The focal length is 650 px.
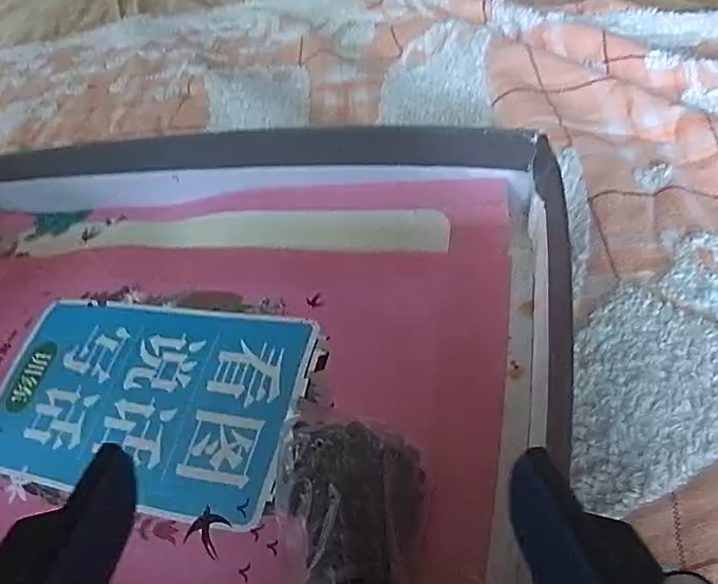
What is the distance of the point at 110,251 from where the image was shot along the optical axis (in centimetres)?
28.4

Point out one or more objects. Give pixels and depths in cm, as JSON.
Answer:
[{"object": "pink book", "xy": [224, 551], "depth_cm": 17.5}, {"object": "shallow grey box", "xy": [553, 277], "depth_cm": 20.1}]

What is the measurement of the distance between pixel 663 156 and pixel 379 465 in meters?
0.201

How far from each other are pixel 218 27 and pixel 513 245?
352 mm

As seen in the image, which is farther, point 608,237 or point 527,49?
point 527,49

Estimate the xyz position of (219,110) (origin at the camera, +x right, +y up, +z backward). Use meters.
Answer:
(-0.085, 0.111, -0.380)

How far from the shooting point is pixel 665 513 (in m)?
0.159

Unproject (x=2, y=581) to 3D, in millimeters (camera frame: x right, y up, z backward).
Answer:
(-46, -38, -70)

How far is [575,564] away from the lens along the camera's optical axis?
83 millimetres

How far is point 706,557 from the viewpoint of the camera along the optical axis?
145 millimetres

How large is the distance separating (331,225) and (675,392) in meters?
0.154

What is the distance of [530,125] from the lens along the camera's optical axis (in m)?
0.298

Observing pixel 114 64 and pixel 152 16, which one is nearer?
pixel 114 64

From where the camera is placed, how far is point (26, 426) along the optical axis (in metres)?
0.214

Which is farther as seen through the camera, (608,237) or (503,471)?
(608,237)

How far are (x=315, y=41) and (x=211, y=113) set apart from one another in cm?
9.7

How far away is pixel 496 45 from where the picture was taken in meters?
0.334

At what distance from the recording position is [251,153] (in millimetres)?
281
